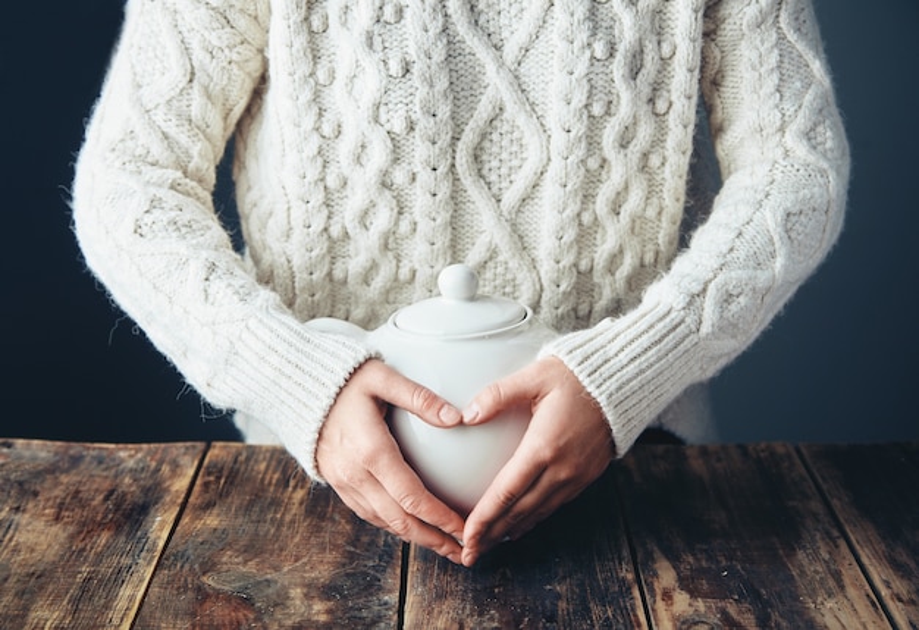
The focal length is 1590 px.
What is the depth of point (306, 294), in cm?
129.8
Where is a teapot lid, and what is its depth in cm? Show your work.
Position in the image: (460, 309)
Opposite edges: (395, 313), (527, 309)
Size in the image = √((527 - 395)² + (313 - 309)²) = 132 px
Actual size ≈ 9.0 cm
Depth = focal length × actual size / size in the image = 1590 × 9.0 / 132 = 108.4 cm
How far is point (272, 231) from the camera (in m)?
1.290
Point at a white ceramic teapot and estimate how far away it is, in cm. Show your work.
Position in the image: (455, 373)
Opposite edges: (447, 268), (464, 514)
Size in the image = √((464 - 447)² + (514 - 268)²) = 247 px
Actual size ≈ 16.6 cm
Depth = focal length × actual size / size in the image = 1590 × 16.6 / 247 = 106.9 cm
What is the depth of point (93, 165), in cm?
123.6
